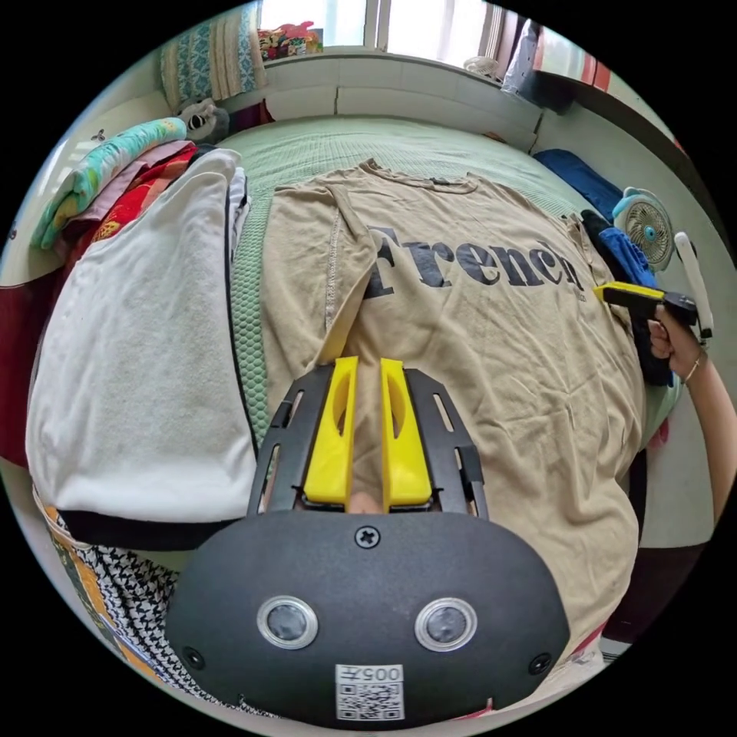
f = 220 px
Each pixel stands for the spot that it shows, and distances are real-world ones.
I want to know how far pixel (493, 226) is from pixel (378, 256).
about 218 mm

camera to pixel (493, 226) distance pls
about 257 mm

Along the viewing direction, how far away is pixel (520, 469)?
about 151 mm

